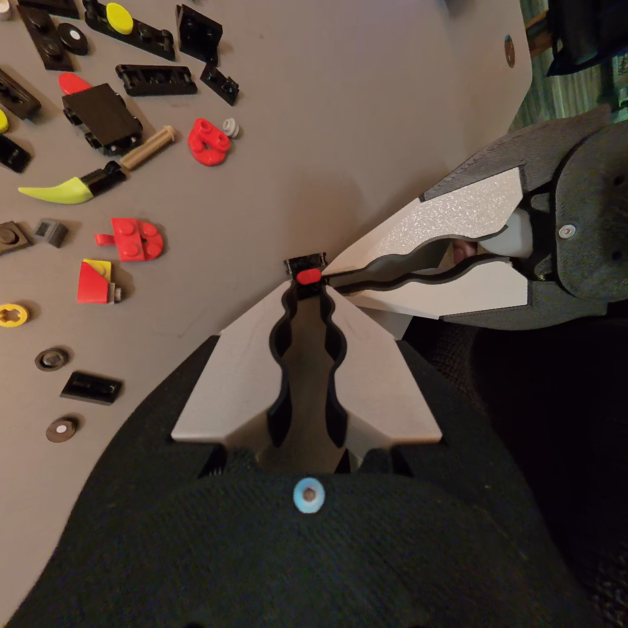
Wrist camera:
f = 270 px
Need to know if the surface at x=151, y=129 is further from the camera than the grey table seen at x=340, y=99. No
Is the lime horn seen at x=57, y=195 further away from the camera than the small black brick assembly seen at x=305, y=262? No
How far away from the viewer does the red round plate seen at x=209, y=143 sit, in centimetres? Maybe 12.0 cm.
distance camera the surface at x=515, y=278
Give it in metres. About 0.130 m from the camera.
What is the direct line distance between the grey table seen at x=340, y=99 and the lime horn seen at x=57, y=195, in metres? It comes to 0.164 m.
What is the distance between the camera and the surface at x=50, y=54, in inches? I'd say 3.5 in.
